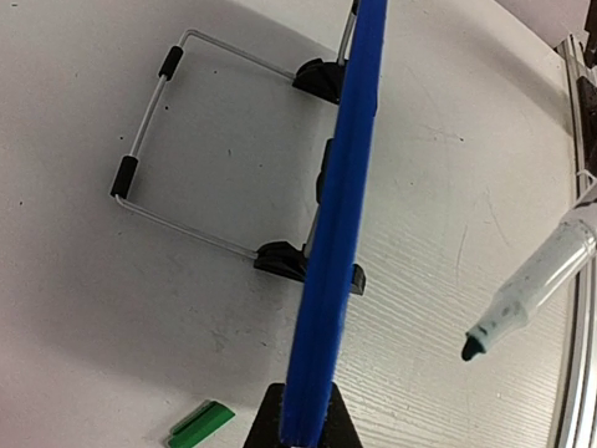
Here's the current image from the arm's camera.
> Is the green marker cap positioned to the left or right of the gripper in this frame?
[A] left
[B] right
A
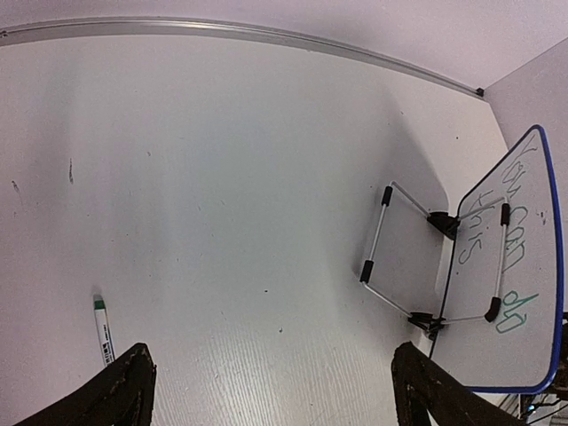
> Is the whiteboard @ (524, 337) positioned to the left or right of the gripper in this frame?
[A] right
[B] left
A
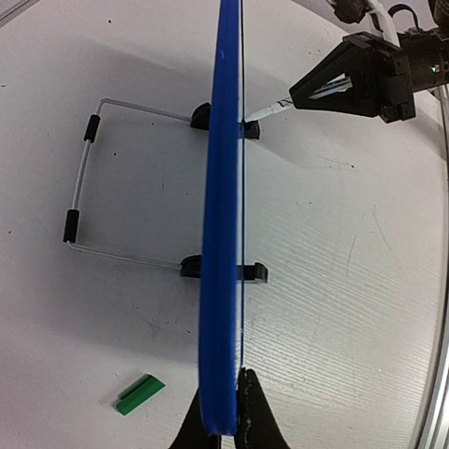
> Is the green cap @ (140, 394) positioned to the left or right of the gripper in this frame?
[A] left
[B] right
A
